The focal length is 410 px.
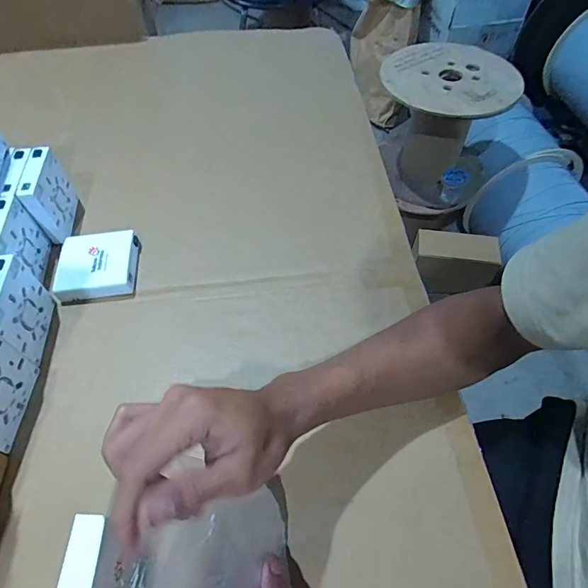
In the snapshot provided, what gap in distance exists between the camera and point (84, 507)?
361mm

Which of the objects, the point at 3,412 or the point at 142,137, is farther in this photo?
the point at 142,137

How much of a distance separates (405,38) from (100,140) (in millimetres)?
1554

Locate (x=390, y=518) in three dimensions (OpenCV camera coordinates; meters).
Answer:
(0.083, 0.192, 0.350)

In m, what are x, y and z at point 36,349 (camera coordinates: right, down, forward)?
(-0.274, 0.059, 0.435)

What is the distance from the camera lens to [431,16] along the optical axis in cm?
156.7

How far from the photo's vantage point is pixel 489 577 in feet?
1.07

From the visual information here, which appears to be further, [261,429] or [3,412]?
[3,412]

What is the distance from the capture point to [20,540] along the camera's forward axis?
1.134 ft

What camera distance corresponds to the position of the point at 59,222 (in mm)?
518

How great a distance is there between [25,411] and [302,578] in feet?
1.01

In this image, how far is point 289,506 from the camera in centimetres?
35.2

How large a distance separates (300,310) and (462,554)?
0.27 meters

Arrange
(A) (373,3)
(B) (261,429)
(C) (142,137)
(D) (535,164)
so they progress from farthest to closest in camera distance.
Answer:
1. (A) (373,3)
2. (D) (535,164)
3. (C) (142,137)
4. (B) (261,429)

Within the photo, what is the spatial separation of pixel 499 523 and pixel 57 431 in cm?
40.3

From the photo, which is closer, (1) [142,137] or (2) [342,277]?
(2) [342,277]

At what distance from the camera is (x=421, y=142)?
3.773 ft

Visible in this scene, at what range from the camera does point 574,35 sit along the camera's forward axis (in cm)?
128.9

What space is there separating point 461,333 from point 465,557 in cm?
18.2

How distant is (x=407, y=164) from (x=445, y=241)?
0.897 ft

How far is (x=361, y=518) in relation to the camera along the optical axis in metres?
0.35

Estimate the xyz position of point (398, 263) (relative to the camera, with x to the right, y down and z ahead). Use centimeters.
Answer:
(12.8, -3.7, 50.2)

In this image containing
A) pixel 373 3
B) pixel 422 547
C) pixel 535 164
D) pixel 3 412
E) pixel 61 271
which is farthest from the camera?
pixel 373 3
